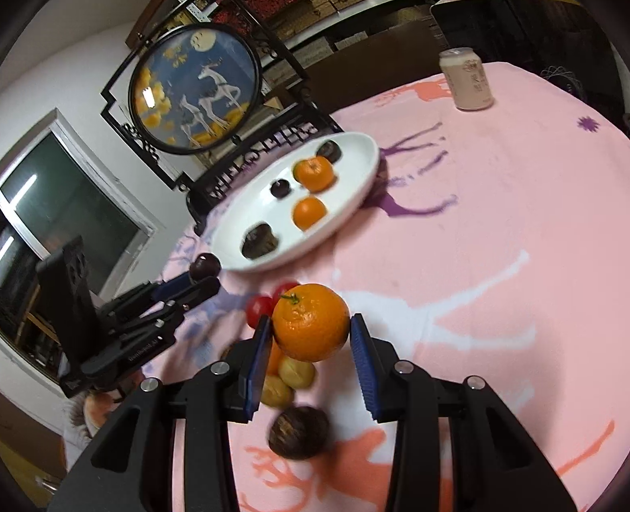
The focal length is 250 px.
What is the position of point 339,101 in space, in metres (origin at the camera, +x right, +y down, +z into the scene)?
(0.117, -0.734, 1.006)

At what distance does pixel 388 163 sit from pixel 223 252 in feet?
0.79

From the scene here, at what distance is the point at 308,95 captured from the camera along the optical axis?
425 millimetres

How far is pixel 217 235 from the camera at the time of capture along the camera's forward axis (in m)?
0.34

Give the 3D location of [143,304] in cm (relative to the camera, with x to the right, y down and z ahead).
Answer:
(-17.2, 4.9, 20.2)

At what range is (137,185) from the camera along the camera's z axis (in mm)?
1100

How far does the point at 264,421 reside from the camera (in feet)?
0.50

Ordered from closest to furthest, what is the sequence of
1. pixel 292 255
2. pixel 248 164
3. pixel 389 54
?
pixel 292 255, pixel 248 164, pixel 389 54

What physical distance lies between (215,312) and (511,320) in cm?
29.5

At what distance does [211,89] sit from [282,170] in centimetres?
25.0

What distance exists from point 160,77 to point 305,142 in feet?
1.20

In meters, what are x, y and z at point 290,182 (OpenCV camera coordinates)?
(-0.039, -0.116, 0.381)

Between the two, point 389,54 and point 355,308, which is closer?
point 355,308

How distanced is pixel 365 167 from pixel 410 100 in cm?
24.6

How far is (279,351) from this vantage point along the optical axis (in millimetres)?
167

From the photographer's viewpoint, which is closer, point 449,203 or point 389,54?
point 449,203

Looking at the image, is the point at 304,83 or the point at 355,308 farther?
the point at 304,83

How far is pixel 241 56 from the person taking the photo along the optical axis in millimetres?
357

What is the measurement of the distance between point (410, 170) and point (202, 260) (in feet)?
0.76

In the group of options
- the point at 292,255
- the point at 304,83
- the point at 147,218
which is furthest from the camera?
the point at 147,218

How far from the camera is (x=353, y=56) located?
0.81 meters

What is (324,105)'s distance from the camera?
1038 mm

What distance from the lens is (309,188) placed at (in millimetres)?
303
